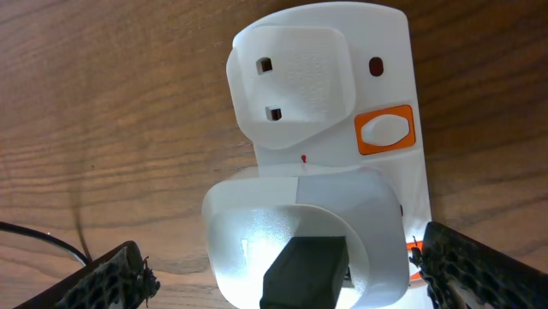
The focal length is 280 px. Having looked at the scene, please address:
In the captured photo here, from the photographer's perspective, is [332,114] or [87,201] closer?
[332,114]

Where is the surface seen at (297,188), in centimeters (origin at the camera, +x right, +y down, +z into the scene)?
(0.8, 1.1, 8.7)

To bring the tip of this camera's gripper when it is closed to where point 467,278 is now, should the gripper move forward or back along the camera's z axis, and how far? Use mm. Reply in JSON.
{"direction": "back", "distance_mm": 23}

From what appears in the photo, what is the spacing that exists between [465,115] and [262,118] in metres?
0.084

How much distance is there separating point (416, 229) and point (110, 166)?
17.9cm

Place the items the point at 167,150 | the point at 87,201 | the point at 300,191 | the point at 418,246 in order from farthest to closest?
the point at 87,201
the point at 167,150
the point at 418,246
the point at 300,191

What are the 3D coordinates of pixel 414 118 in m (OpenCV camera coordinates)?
(0.053, -0.013, 0.102)

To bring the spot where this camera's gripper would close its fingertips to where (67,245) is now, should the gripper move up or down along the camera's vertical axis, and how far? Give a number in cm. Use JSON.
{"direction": "down", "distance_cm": 3.3}

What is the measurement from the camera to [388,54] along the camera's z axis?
9.7 cm

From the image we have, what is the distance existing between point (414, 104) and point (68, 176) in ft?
0.726

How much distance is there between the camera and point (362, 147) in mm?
104

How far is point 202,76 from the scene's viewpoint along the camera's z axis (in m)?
0.147

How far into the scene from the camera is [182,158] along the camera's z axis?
162 millimetres

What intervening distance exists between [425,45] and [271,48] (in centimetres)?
6.4

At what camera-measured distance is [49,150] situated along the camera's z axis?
0.646ft

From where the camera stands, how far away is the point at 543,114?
106 millimetres

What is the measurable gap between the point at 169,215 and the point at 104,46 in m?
0.109

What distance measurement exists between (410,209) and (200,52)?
0.123m

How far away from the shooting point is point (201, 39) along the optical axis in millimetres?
143

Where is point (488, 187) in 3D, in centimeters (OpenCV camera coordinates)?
(9.2, 1.5, 11.7)

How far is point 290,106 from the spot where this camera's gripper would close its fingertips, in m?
0.055

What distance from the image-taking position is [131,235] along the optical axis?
0.189 meters

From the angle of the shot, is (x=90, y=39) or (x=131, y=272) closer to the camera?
(x=131, y=272)

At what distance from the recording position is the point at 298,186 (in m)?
0.087

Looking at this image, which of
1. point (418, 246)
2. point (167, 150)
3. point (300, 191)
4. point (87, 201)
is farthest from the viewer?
point (87, 201)

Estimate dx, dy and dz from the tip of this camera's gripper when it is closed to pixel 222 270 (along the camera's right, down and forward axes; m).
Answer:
(-0.018, 0.008, 0.005)

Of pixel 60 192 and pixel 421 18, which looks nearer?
pixel 421 18
